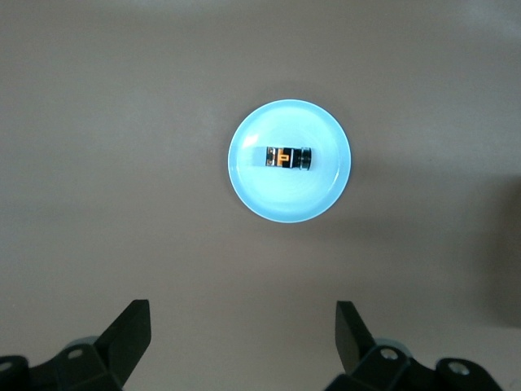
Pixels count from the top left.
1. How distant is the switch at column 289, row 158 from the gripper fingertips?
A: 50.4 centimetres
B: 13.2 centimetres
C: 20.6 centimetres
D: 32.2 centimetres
D: 32.2 centimetres
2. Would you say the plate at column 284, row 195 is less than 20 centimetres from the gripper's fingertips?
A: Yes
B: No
B: No
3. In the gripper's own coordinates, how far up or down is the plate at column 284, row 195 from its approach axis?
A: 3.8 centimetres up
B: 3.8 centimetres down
A: 3.8 centimetres up
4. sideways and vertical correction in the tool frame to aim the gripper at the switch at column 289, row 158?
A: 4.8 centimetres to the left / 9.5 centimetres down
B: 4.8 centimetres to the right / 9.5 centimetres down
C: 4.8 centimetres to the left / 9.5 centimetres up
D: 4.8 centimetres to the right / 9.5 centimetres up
D: 4.8 centimetres to the right / 9.5 centimetres up
